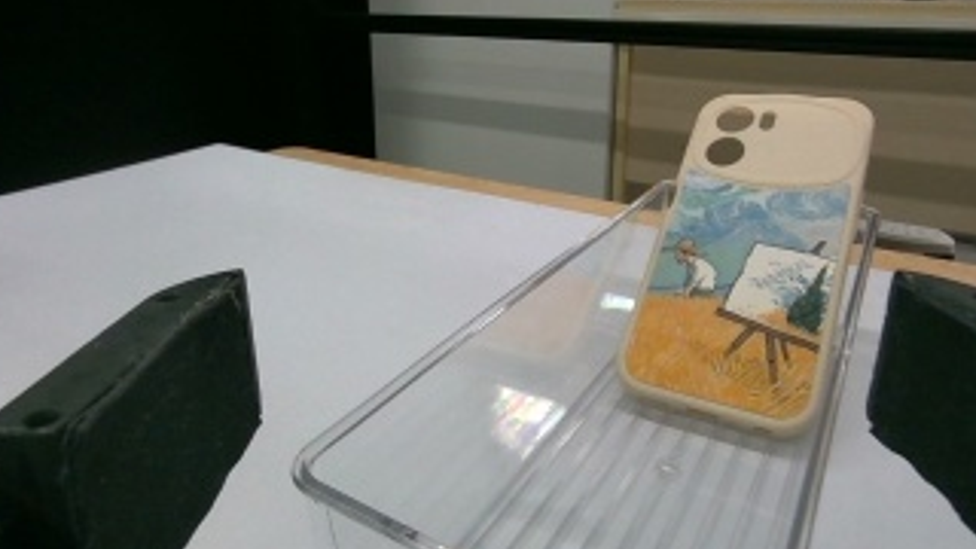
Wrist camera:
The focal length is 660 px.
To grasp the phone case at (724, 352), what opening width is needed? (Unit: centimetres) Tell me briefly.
Best guess: 7.7 cm.
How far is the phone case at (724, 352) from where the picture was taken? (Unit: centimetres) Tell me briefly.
26.7 cm, roughly.
